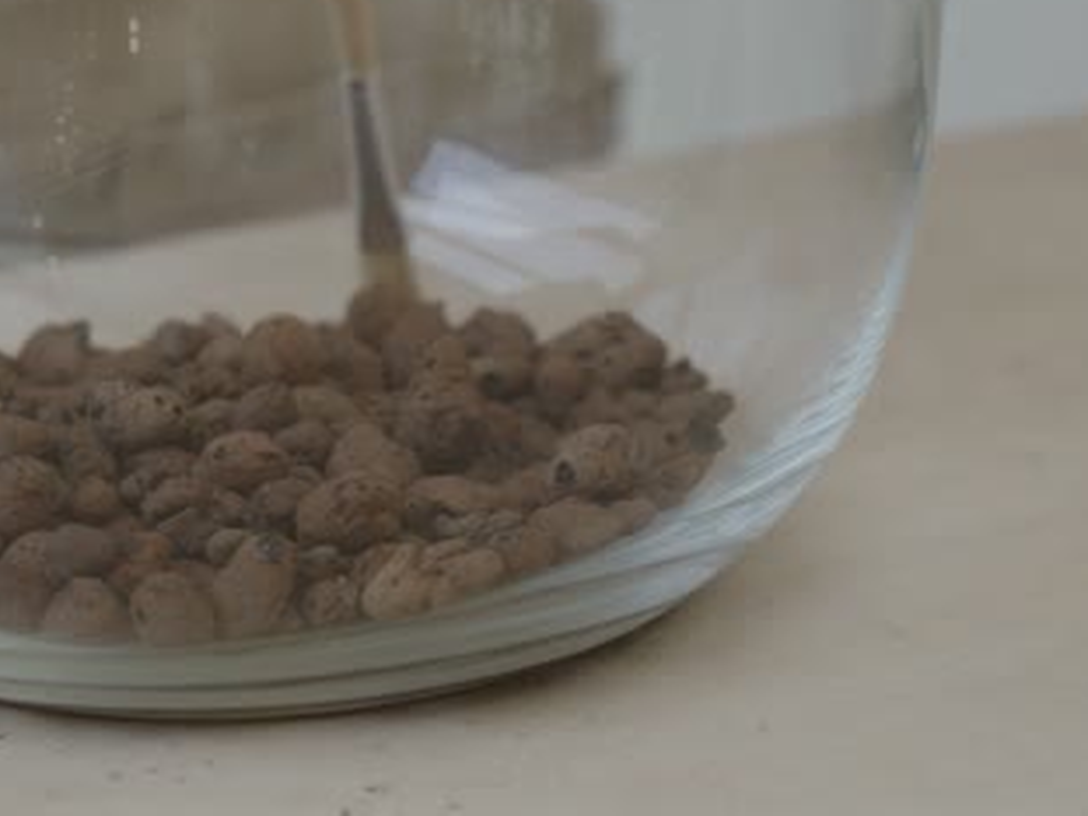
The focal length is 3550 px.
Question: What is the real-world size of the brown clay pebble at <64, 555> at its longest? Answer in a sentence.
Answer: Lengthwise, the brown clay pebble at <64, 555> comes in at around 16 mm.

